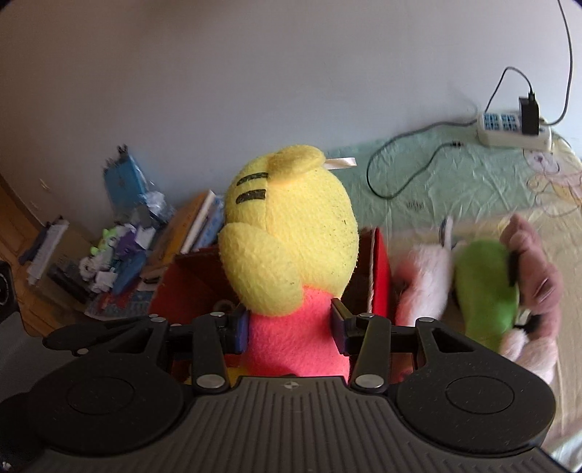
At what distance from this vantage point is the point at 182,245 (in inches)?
23.20

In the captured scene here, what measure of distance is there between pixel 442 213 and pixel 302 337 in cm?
36.0

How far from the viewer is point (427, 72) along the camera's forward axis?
44.7 centimetres

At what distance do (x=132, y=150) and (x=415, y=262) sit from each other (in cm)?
93.7

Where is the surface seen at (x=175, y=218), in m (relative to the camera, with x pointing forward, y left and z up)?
(0.735, 0.338, 0.049)

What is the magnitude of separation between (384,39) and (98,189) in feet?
4.107

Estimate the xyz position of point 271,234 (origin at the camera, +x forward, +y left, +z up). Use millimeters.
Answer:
(127, 10, 1)

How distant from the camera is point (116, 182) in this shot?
85.9 cm

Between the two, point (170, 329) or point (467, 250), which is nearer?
point (170, 329)

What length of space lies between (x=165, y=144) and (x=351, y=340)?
853 millimetres

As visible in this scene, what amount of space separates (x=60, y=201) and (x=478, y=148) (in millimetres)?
1974

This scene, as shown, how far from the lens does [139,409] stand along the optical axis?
0.041 metres

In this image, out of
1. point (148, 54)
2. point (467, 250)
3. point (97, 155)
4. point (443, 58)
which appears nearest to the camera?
point (467, 250)

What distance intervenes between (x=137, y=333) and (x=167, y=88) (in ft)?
2.455

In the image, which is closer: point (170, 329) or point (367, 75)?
point (170, 329)

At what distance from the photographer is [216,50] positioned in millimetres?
511

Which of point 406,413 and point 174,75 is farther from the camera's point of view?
point 174,75

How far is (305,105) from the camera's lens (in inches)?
23.09

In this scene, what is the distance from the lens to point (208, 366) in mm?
62

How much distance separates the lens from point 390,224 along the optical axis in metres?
0.414

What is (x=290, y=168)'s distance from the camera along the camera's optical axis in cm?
12.4

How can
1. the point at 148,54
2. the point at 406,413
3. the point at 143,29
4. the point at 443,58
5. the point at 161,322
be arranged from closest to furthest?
the point at 406,413
the point at 161,322
the point at 443,58
the point at 143,29
the point at 148,54

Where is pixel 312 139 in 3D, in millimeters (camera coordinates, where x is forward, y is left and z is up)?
(651, -49, 241)
